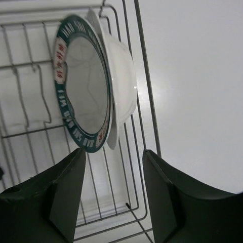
The gripper must shift which way to line up with the deeper white dish at (122, 71), left or right? -> right
Distance between end-effector fingertips and the green-rimmed plate at (84, 86), in millimetres? Number only. -> 156
Can you tell how far the deeper white dish at (122, 71) is from the camera, in millimetres? Number only. -> 215
